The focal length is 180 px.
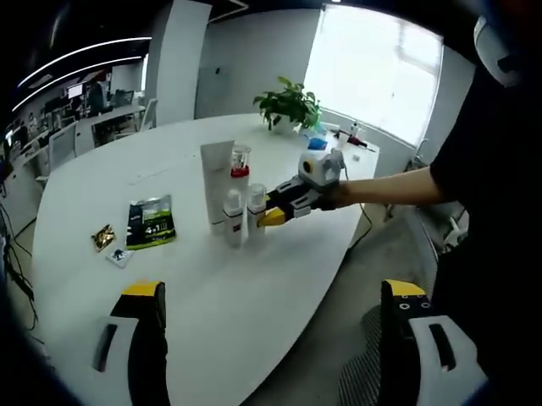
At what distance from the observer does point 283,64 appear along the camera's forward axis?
2.121 metres

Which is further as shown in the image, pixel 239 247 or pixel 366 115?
pixel 366 115

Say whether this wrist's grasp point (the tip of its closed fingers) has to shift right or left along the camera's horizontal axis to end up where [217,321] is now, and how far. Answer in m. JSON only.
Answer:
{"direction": "left", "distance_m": 0.081}

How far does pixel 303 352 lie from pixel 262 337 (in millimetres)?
69

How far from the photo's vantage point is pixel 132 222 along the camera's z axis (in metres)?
0.308

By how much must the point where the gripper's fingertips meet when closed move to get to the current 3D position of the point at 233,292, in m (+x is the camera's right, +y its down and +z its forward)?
(-0.064, 0.093, 0.134)

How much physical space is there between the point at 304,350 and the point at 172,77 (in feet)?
10.639

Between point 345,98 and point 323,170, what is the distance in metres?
2.321

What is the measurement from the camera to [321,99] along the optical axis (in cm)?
217.6

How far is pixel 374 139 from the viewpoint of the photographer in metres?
1.984

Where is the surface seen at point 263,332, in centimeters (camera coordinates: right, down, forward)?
(-1.5, 19.0, 21.2)

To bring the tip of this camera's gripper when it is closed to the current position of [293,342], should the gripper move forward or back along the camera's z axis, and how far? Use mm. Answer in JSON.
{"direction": "forward", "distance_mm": 80}

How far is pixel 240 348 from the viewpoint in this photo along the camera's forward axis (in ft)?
0.611

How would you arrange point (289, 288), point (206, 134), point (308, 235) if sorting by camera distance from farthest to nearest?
point (206, 134), point (308, 235), point (289, 288)

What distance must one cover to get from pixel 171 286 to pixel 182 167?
413mm

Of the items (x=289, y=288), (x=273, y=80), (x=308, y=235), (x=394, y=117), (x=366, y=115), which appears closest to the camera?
(x=289, y=288)

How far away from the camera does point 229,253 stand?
0.318m

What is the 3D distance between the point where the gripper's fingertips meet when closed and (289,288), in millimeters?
187

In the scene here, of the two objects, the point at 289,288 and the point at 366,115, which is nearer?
the point at 289,288

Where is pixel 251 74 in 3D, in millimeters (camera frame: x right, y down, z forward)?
(-377, -2156, 2439)

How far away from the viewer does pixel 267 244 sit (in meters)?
0.355

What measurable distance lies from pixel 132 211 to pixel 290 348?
43.6cm

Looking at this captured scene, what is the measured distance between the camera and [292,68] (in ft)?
6.841

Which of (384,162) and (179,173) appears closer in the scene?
(179,173)

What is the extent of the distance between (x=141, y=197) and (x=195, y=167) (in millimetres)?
213

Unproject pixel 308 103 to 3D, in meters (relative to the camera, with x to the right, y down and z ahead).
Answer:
(0.203, -0.588, 0.932)

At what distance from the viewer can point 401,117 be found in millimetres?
1662
